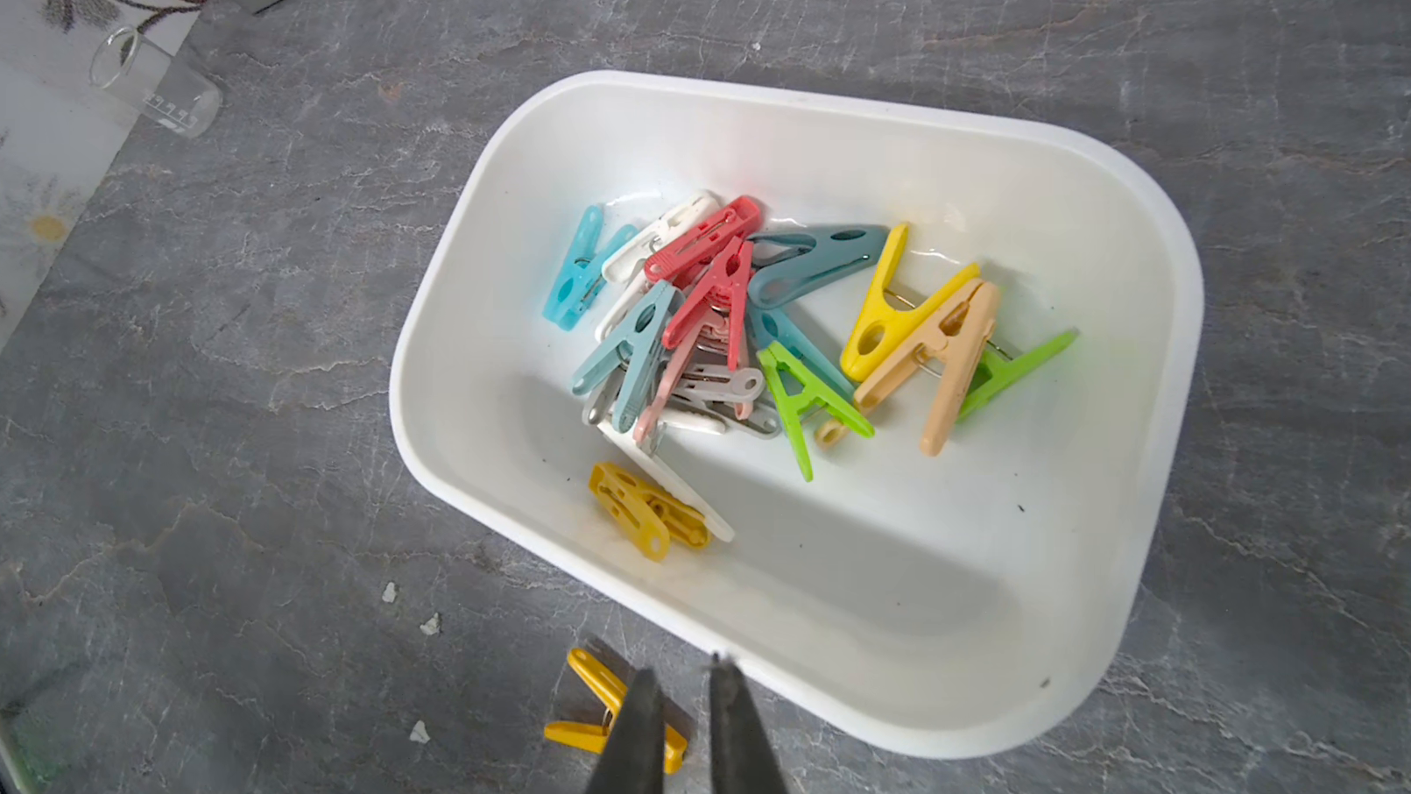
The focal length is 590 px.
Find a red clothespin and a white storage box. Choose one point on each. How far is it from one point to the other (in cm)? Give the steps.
Red clothespin: pixel (728, 226), depth ≈ 25.2 cm
White storage box: pixel (920, 591), depth ≈ 20.5 cm
Offset in the image plane ≈ 14.2 cm
Depth offset = 25.2 - 20.5 = 4.7 cm
Distance = sqrt(offset in the image plane^2 + depth offset^2) = sqrt(14.2^2 + 4.7^2) = 15.0 cm
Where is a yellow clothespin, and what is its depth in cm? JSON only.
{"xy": [570, 733], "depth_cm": 22.6}
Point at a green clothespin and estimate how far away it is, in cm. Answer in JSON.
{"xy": [780, 361], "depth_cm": 22.4}
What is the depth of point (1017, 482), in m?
0.20
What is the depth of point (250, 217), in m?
0.41
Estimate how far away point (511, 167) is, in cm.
24.6
